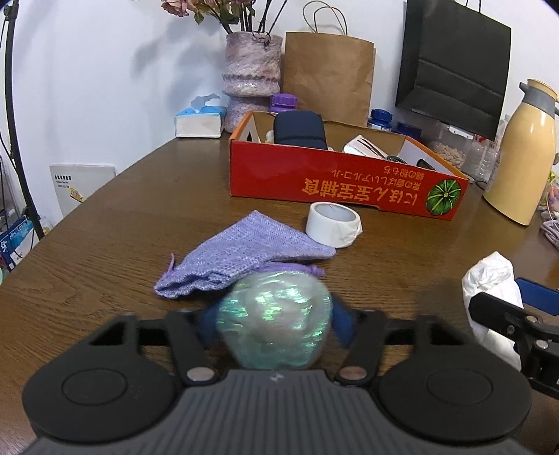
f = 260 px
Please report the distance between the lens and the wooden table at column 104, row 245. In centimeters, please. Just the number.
21.6
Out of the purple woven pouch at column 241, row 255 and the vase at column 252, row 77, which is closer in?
purple woven pouch
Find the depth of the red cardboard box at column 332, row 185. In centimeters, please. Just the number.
29.9
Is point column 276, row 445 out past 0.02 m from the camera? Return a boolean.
True
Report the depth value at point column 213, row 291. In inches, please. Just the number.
7.4
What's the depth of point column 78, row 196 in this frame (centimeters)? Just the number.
83.7
